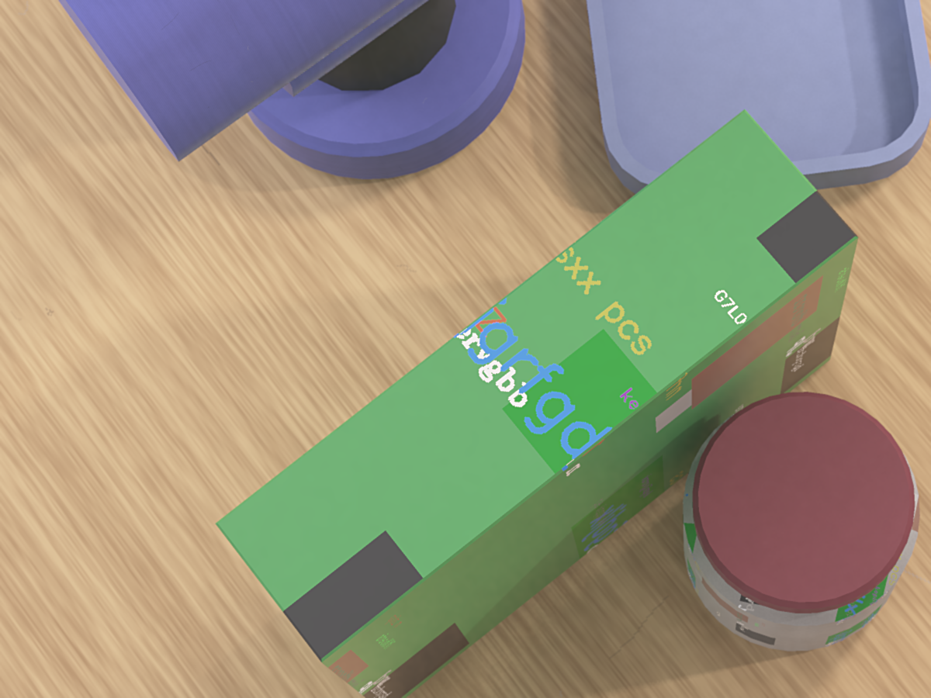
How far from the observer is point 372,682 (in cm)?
82.2

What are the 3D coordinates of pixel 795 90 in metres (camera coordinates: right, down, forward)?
(0.129, -0.101, 0.936)

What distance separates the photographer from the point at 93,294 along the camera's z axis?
0.945m

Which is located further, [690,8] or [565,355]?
[690,8]

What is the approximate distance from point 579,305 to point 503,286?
0.572 feet

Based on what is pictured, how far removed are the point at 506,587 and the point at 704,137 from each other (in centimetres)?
20.5

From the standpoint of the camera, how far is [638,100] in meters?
0.941

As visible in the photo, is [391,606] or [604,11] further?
[604,11]

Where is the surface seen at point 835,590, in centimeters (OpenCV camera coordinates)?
(12.3, 8.0, 79.5)

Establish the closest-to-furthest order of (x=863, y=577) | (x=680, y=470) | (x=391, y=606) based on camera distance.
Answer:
(x=391, y=606)
(x=863, y=577)
(x=680, y=470)

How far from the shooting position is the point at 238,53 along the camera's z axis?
74.9cm

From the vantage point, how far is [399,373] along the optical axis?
926 mm

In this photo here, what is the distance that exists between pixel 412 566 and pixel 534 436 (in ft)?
0.183

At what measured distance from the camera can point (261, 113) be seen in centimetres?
92.2

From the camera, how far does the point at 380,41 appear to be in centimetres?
87.5

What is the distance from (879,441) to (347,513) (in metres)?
0.186

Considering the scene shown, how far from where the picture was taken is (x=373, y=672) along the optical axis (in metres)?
0.808
